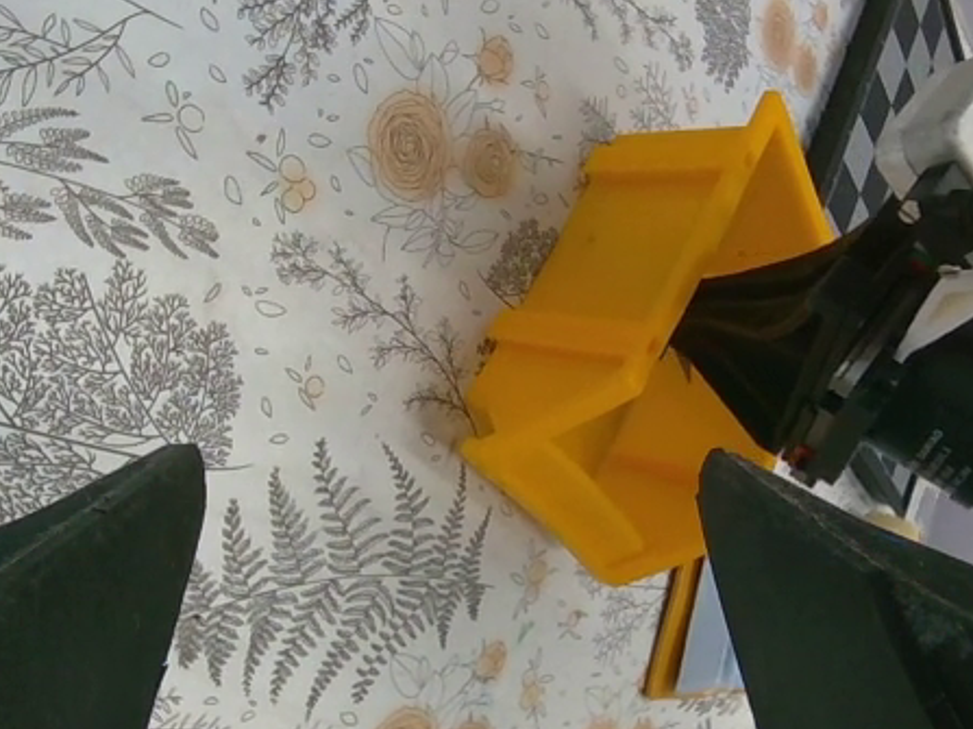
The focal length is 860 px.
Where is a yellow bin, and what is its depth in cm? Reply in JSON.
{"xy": [706, 183], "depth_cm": 33.0}
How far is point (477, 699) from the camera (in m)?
0.37
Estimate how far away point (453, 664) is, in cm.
35.7
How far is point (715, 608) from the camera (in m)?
0.49
